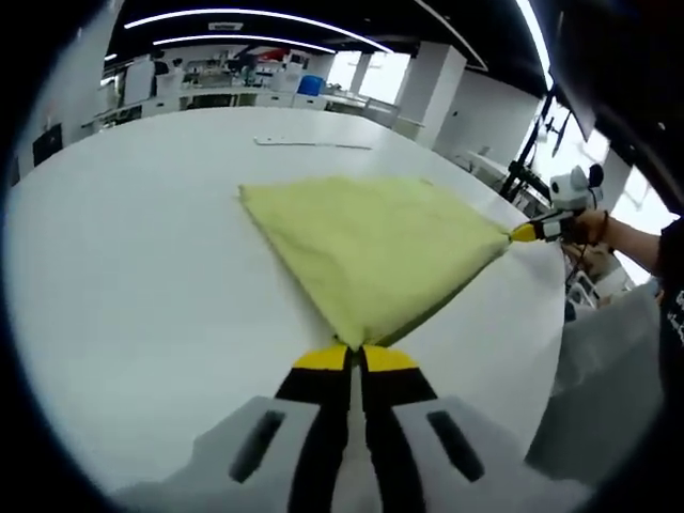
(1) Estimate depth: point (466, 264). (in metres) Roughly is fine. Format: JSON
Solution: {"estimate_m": 0.24}
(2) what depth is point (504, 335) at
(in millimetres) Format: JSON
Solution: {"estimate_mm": 180}
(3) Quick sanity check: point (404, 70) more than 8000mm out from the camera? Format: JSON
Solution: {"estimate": false}
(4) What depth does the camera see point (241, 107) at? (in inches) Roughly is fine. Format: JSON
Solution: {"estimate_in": 28}
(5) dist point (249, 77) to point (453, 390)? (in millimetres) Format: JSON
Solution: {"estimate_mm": 6204}
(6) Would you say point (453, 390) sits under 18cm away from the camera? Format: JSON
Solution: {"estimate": true}
